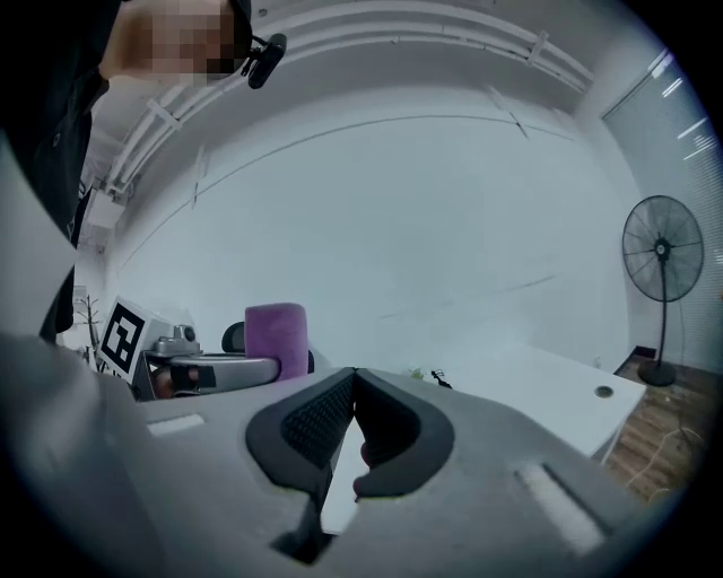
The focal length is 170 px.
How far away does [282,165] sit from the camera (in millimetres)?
820

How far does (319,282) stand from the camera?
782 mm

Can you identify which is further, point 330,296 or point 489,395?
point 330,296

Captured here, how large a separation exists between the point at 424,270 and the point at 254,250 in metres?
0.870

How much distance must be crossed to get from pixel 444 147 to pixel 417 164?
21.1 cm

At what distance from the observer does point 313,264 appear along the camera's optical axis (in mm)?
787

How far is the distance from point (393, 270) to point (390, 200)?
332 millimetres

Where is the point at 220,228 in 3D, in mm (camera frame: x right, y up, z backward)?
(-882, 361, -875)

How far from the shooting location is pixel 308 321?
2.576ft

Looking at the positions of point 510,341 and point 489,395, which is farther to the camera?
point 510,341

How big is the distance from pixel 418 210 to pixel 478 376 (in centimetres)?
76.9

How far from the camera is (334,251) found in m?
0.774

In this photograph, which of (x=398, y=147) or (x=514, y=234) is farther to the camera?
(x=398, y=147)

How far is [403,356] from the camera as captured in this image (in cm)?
71.7

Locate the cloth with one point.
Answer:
[277, 333]

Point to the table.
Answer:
(542, 378)

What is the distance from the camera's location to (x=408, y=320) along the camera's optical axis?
72.2 cm

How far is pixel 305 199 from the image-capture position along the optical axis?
79.6 centimetres

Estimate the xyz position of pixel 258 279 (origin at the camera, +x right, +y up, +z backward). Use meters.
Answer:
(-0.540, 0.032, -0.826)
